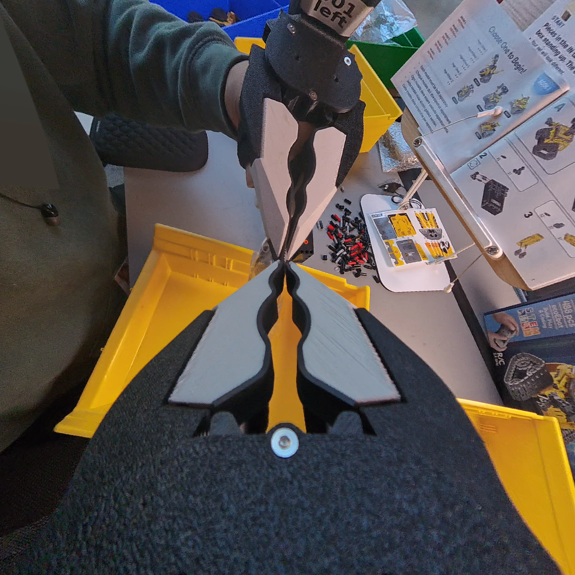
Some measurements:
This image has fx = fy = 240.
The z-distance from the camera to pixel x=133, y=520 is four centimetres.
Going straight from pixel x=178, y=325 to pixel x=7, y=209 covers twenty centimetres.
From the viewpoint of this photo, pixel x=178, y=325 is thirty-four centimetres away.
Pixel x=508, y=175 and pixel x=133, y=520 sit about forty-four centimetres from each other.
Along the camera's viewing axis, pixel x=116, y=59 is twenty-six centimetres out.
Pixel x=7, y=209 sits twenty-one centimetres from the camera.
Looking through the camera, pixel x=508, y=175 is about thirty-one centimetres away.
